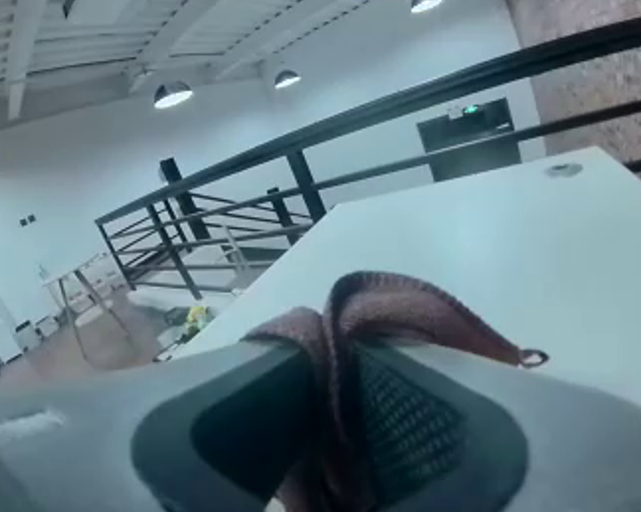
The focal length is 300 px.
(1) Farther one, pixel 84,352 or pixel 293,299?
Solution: pixel 84,352
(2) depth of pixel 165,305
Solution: 2.62 m
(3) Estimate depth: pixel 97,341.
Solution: 2.65 m
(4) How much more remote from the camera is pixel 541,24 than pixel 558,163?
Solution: 1.65 m
